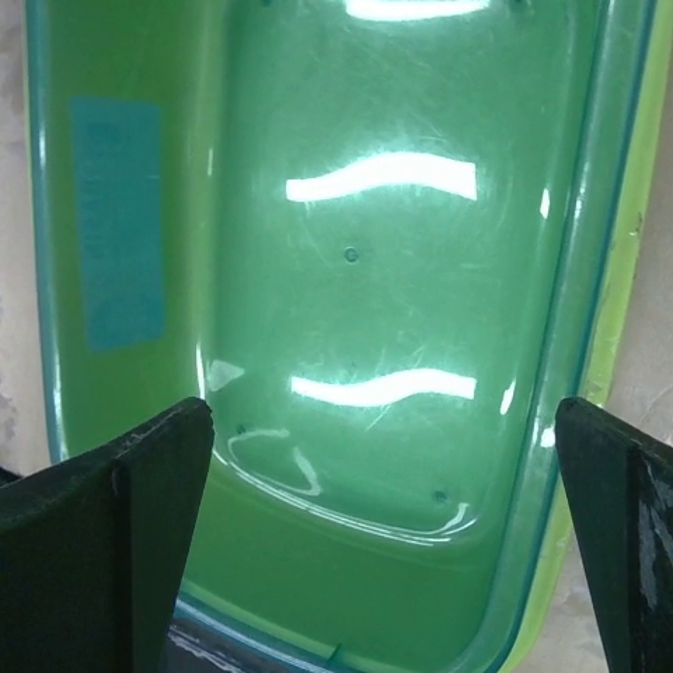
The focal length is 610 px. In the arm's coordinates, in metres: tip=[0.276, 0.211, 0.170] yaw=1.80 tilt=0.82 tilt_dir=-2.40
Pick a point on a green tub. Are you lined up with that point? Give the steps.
Green tub: at (342, 174)
Where the gripper would land if it went straight down: (536, 320)
Gap right in the image ~ -0.101 m
Gap up in the image ~ 0.068 m
Image right, in the arm's axes = (cos(yaw), sin(yaw)) = (cos(1.80), sin(1.80)) = (-0.227, 0.974)
Image up, in the arm's axes = (-sin(yaw), cos(yaw)) = (-0.974, -0.227)
Move = gap right * image right + gap up * image up = -0.101 * (-0.227, 0.974) + 0.068 * (-0.974, -0.227) = (-0.043, -0.114) m
Target = tip + move = (0.276, 0.211) + (-0.043, -0.114) = (0.233, 0.097) m
Distance to move = sqrt((-0.043)**2 + (-0.114)**2) = 0.122 m
Lined up (within 0.02 m)? 0.122 >= 0.02, so no
